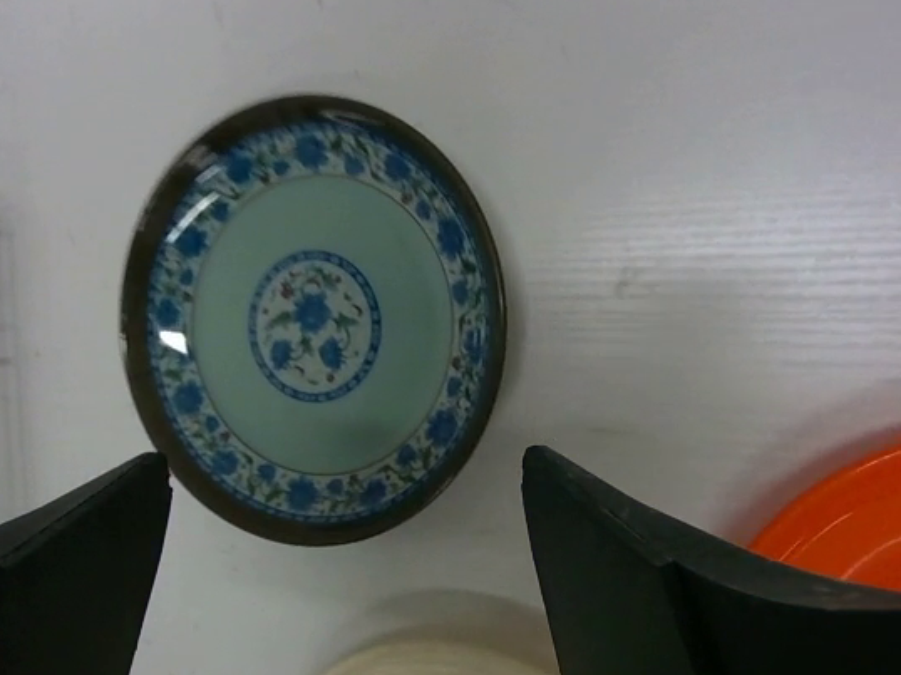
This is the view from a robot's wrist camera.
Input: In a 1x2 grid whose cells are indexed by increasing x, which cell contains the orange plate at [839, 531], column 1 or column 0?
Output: Column 1.
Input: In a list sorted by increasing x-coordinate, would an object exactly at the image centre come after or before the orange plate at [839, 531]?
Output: Before.
